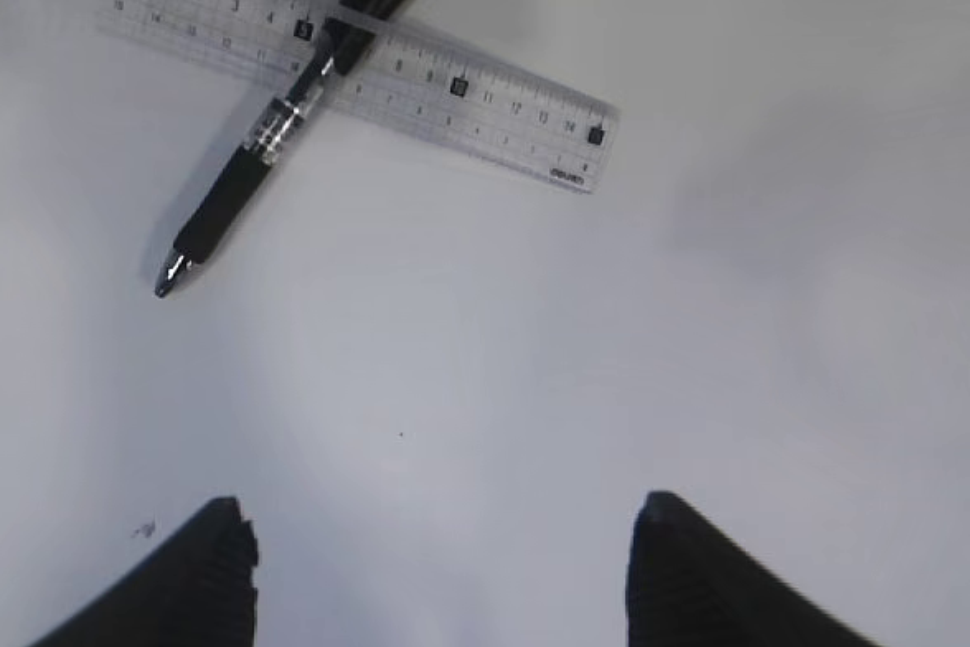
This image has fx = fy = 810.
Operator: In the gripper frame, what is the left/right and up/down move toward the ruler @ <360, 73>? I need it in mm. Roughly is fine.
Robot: 21 to the left / 46 up
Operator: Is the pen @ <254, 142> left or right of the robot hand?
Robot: left
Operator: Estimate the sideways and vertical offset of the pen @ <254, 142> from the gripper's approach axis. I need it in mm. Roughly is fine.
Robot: 53 to the left / 28 up
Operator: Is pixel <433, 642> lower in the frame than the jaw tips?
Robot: yes
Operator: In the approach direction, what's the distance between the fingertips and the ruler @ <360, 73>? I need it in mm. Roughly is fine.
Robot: 168
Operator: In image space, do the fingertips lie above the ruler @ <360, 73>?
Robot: no
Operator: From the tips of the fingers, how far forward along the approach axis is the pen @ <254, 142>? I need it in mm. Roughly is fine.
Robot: 154
